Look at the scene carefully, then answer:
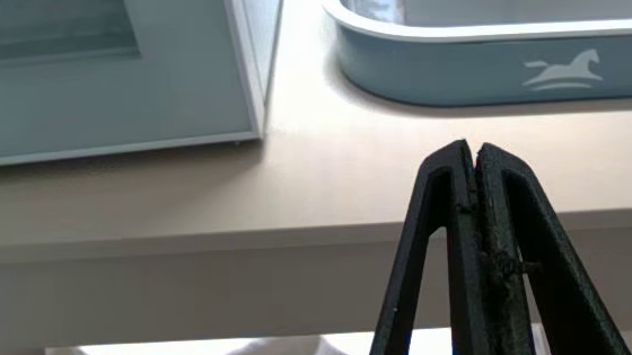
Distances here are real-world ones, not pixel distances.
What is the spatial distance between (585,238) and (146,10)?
0.296m

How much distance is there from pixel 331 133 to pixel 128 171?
0.453 ft

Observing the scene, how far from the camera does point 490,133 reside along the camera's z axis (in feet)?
1.608

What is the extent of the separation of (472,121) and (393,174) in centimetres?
8.2

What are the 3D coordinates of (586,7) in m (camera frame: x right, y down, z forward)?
(0.248, -0.156, 0.651)

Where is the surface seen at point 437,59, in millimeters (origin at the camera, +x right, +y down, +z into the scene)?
(87, -83, 515)

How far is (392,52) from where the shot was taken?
52.5 centimetres

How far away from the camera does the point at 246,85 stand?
0.483 metres

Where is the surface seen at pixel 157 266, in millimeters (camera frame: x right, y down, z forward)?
(-96, 56, 469)

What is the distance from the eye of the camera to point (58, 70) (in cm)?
48.1

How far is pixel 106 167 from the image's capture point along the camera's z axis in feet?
1.701

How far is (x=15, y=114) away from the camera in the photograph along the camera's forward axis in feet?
1.631

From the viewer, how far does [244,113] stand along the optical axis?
0.492 m

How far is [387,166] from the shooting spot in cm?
47.8

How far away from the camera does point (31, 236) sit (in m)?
0.469

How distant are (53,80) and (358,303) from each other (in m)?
0.237

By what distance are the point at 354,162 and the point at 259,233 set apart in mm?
84

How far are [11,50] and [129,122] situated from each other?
79 mm
